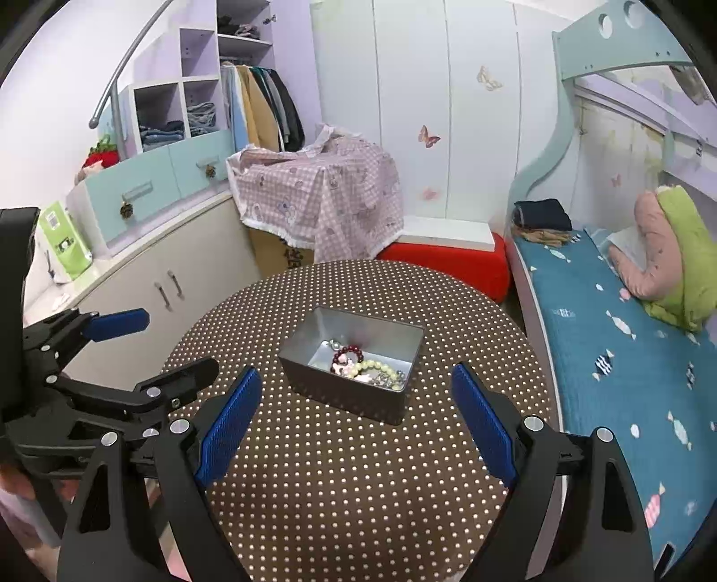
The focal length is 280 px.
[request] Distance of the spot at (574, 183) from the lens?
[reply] About 113.5 cm from the camera.
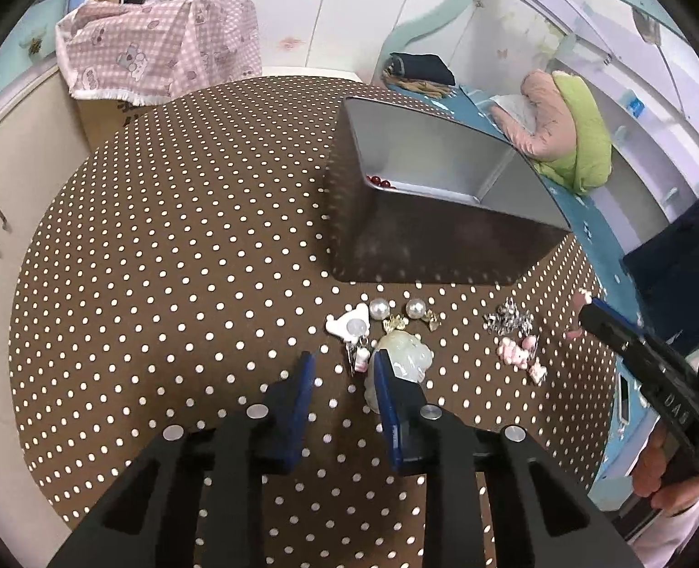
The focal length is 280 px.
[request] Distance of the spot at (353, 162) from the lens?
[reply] About 11.8 cm from the camera.
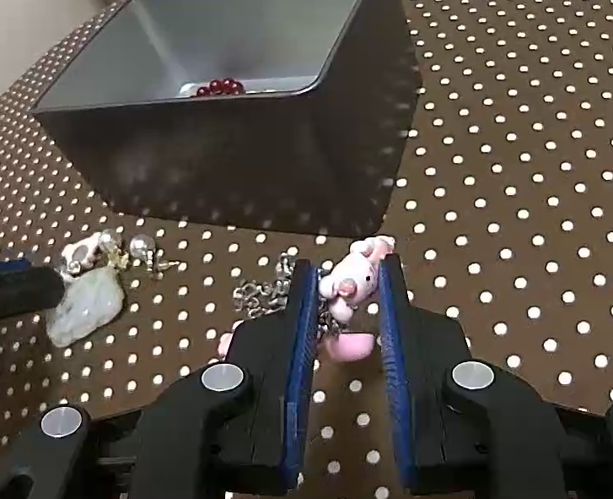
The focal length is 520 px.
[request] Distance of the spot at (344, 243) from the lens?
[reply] About 19.4 cm from the camera.
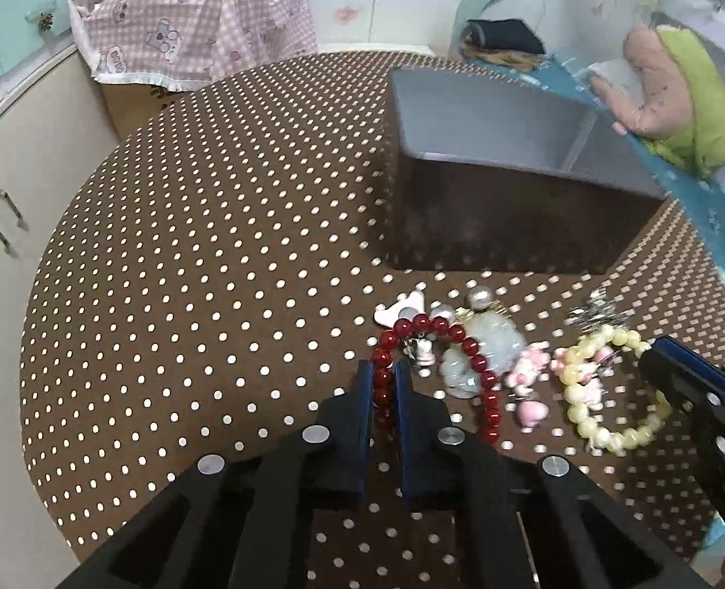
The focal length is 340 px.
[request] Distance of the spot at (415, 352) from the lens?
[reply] About 14.0 cm from the camera.
